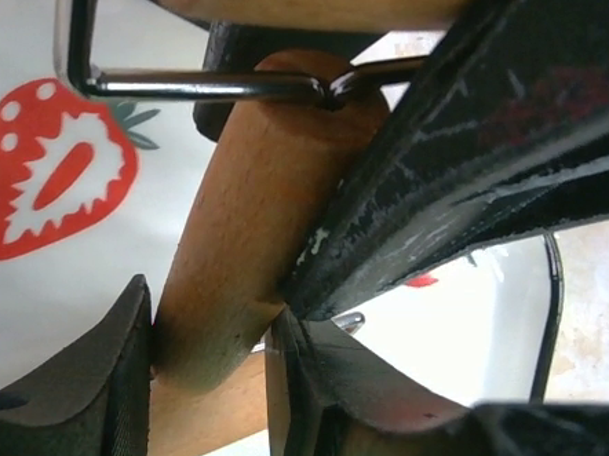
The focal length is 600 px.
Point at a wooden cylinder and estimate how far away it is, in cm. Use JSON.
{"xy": [290, 146], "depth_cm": 7.6}
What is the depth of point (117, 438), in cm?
8.9
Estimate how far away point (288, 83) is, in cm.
7.5
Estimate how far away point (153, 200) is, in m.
0.192
